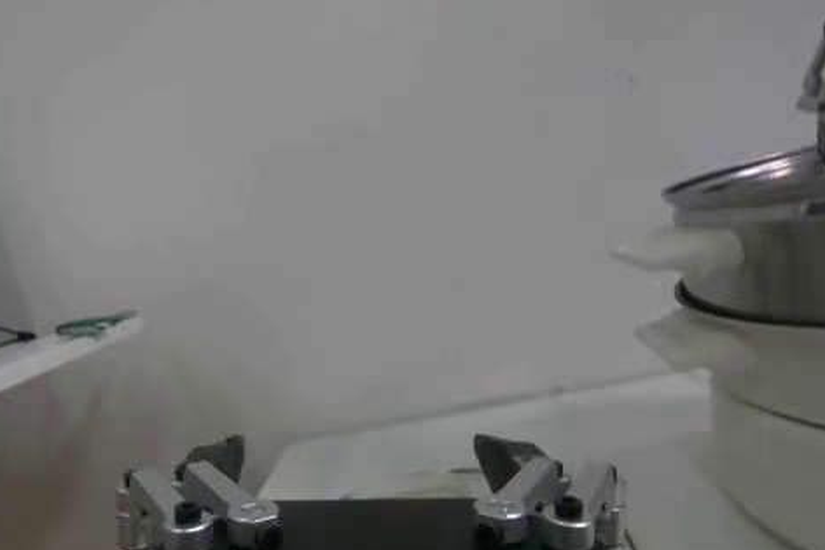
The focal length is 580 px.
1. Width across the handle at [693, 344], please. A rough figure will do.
0.03 metres
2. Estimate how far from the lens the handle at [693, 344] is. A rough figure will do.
0.34 metres
